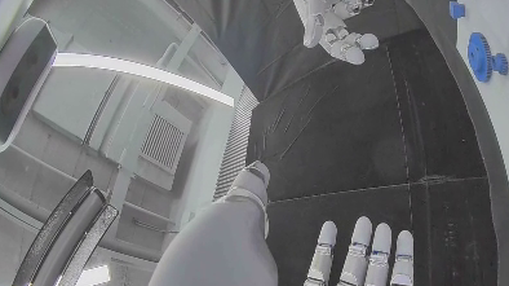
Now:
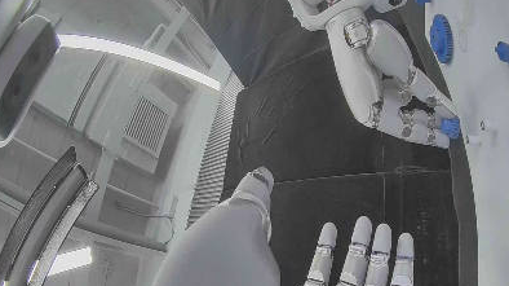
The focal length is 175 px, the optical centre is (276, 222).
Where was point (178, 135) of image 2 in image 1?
[194, 151]
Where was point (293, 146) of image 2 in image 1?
[313, 161]
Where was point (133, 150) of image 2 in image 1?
[149, 168]
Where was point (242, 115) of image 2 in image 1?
[258, 130]
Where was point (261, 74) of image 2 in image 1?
[276, 88]
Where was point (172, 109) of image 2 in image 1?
[187, 126]
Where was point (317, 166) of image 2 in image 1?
[339, 180]
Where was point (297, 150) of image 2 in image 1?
[318, 165]
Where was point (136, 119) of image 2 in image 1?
[151, 137]
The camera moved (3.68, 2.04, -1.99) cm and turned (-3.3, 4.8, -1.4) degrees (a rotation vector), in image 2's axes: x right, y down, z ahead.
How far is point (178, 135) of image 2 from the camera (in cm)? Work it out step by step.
Same point in image 1: (194, 151)
Lens distortion: too large to triangulate
Depth by eye ≈ 206.6 cm
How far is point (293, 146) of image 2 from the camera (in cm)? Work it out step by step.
Same point in image 1: (313, 161)
Lens distortion: too large to triangulate
Depth by eye ≈ 94.2 cm
